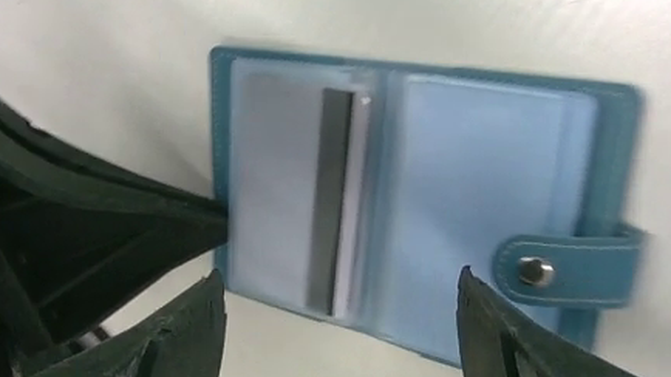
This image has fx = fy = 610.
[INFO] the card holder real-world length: 16.5 centimetres.
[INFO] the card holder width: 10.4 centimetres.
